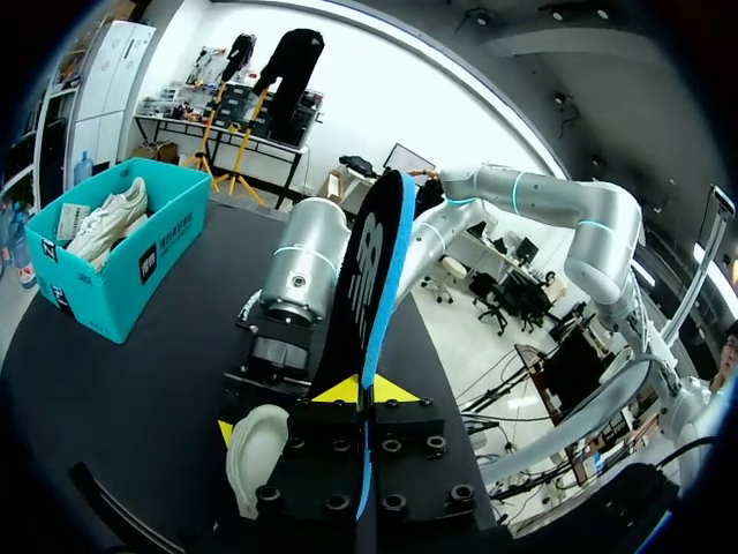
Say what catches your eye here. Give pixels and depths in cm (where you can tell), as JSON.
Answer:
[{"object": "blue-edged insole", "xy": [371, 278]}, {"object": "pale shoe", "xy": [256, 448], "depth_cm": 21.9}]

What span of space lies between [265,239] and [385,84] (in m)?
2.76

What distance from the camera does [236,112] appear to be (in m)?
1.79

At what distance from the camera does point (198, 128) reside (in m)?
2.05

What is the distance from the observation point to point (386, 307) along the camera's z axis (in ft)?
0.32

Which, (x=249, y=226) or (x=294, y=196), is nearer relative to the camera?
(x=249, y=226)

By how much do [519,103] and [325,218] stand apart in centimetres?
351.5

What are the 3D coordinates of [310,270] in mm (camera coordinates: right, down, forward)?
(-74, -16, 315)

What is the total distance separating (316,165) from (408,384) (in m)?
2.87

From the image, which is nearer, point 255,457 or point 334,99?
point 255,457

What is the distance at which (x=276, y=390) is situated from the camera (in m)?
0.27

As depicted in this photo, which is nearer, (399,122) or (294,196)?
(399,122)

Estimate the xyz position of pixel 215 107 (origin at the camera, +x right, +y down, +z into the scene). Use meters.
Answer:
(-1.547, -1.782, 1.627)

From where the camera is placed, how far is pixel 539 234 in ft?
12.43

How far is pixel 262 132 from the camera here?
78.75 inches

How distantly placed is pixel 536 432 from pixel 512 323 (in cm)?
217.2

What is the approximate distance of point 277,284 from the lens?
299 millimetres

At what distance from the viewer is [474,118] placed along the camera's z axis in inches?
98.79
